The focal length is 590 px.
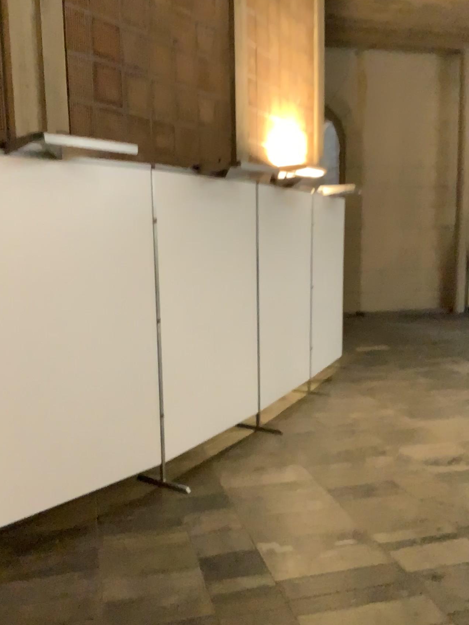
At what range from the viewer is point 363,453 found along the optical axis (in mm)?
4119

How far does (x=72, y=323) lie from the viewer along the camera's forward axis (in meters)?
3.13

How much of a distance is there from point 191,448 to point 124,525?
0.90 metres

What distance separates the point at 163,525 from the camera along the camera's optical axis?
3163 millimetres

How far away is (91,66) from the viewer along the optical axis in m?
3.47

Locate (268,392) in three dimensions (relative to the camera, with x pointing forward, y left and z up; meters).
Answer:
(4.93, -0.29, -0.67)

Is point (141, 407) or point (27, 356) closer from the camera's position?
point (27, 356)

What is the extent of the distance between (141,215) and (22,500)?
5.49ft

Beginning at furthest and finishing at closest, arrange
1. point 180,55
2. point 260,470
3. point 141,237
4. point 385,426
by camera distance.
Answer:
1. point 385,426
2. point 180,55
3. point 260,470
4. point 141,237

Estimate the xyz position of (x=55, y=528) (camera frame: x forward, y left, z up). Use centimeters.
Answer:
(313, 95, -115)

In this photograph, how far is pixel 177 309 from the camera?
376 centimetres

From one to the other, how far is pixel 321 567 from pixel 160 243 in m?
2.00

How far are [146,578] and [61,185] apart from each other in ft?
6.39

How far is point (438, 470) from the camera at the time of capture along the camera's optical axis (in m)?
3.82

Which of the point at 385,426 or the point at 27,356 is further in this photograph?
the point at 385,426

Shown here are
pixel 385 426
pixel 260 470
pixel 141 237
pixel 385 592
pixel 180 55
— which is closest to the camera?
pixel 385 592

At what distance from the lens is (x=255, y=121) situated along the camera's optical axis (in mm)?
4835

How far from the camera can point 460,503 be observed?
3.36m

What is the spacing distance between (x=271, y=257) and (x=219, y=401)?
4.24ft

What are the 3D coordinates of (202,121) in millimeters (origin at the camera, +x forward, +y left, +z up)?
(4414, 237, 1411)

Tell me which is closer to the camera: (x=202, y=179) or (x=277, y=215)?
(x=202, y=179)

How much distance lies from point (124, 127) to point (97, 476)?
212cm

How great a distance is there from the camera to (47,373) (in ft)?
9.96
